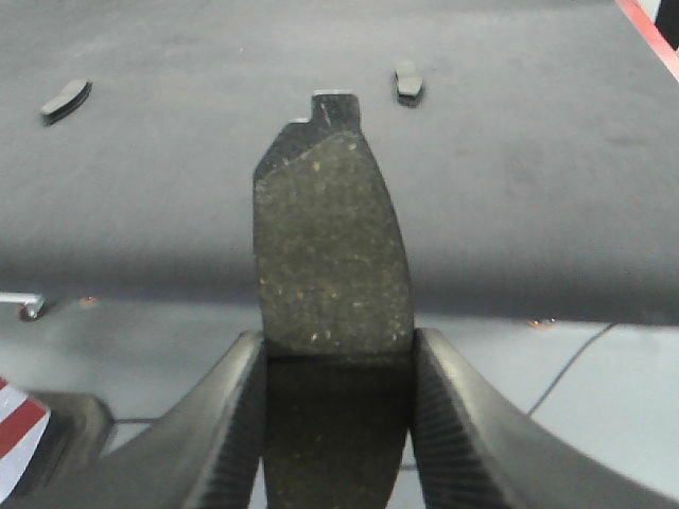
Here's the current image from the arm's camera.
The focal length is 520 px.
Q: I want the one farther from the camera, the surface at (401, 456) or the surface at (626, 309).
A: the surface at (626, 309)
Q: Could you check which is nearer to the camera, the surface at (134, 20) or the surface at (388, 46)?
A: the surface at (388, 46)
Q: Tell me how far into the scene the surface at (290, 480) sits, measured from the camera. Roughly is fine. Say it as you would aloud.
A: one hundred twenty-four millimetres
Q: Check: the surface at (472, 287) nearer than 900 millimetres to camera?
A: yes
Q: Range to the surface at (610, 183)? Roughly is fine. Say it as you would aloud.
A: five hundred twenty-seven millimetres
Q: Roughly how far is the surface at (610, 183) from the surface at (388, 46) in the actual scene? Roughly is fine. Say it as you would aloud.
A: four hundred twenty-five millimetres
